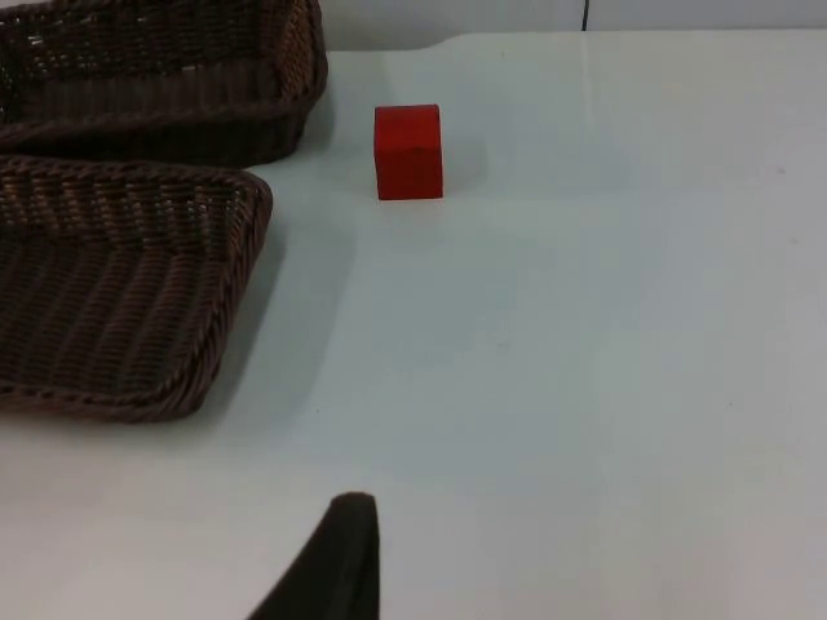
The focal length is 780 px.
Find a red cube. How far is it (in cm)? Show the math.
Location: (410, 154)
Edge pixels: (406, 106), (410, 199)
Size in the image = √((410 − 406)² + (199 − 106)²) = 93 px
Physical size ≈ 6.7 cm
Depth = focal length × physical size / size in the image = 780 × 6.7 / 93 = 56.2 cm
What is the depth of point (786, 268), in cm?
52.7
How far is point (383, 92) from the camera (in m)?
0.68
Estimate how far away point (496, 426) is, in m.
0.46
